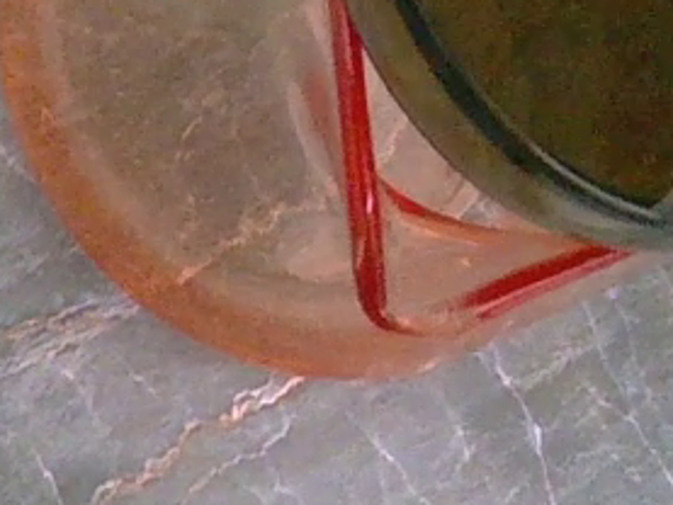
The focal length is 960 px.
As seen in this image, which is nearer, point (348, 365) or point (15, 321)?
point (15, 321)

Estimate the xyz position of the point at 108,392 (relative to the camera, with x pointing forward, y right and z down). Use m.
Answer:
(0.142, -0.034, 0.021)

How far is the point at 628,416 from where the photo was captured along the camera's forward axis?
180mm

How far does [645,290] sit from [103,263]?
10.4cm

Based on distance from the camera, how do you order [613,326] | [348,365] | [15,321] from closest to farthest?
[15,321], [348,365], [613,326]

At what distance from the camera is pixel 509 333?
17.2 cm

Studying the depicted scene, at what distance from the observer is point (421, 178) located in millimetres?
166

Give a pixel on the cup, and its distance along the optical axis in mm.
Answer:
(176, 110), 149 mm

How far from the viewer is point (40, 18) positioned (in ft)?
0.469

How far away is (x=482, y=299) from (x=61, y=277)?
7.3cm

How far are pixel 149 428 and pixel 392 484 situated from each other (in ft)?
0.139

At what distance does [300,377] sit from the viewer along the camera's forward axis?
0.154 metres

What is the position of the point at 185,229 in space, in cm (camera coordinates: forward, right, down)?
(14.7, -2.3, -0.4)

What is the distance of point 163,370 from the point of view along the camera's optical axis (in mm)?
145

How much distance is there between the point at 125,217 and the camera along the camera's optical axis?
0.143 meters

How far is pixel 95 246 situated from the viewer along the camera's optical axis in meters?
0.143

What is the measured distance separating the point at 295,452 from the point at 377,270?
1.30 inches

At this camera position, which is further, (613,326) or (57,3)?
(613,326)
